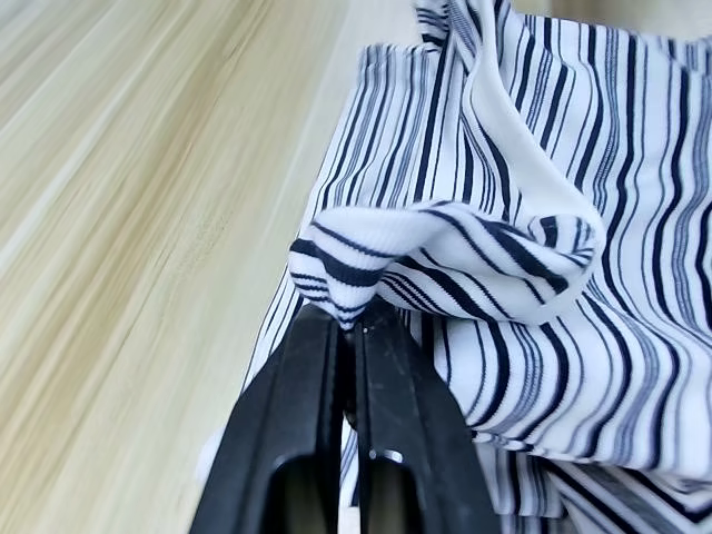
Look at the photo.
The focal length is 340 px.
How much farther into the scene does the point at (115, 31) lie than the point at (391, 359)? Around 33.8 cm.
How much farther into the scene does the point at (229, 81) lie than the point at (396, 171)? Around 9.0 cm.
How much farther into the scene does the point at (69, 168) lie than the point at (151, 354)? Around 9.6 cm.
